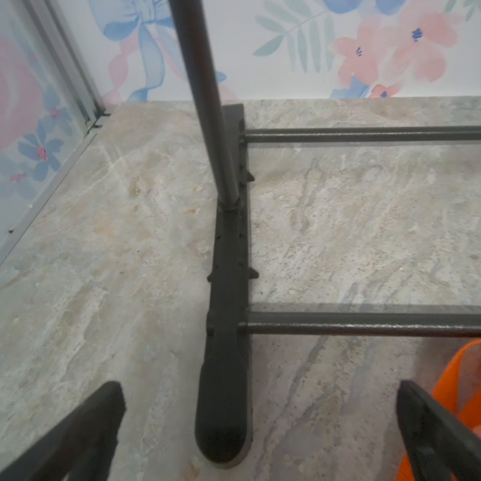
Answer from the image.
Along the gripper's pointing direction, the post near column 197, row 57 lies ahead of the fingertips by 0.105 metres.
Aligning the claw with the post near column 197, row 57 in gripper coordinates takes 0.033 metres left and 0.096 metres up.
